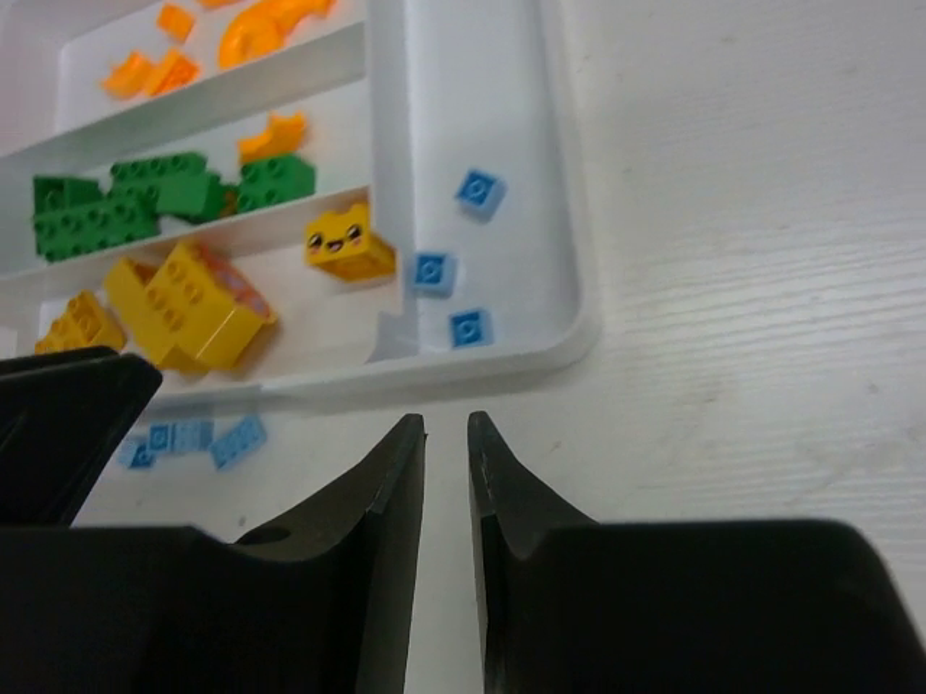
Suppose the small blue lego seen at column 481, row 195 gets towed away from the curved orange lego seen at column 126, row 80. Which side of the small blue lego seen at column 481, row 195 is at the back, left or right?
left

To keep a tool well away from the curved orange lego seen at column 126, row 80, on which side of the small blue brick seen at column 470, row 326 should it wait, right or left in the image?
right

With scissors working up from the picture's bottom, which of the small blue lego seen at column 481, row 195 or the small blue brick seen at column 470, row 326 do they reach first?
the small blue brick

